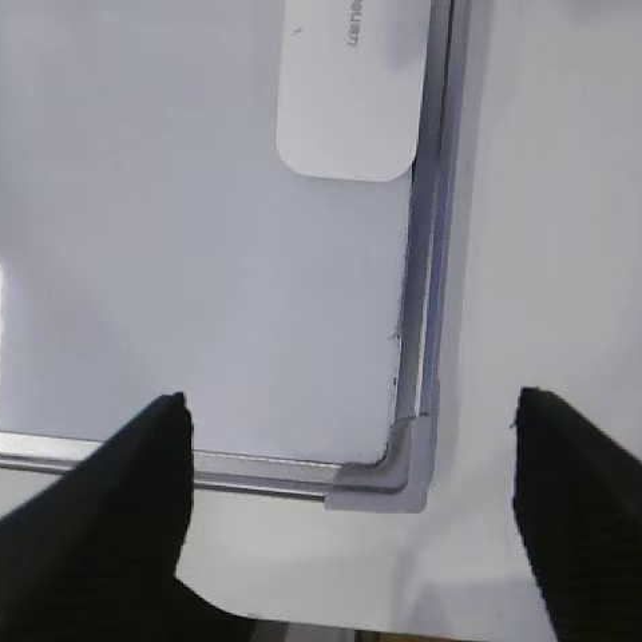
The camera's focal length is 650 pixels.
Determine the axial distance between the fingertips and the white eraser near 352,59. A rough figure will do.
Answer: Approximately 20 centimeters.
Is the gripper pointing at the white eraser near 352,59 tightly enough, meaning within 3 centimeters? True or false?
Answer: false
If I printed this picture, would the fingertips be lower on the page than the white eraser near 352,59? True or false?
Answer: True.
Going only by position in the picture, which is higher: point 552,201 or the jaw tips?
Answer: Point 552,201.
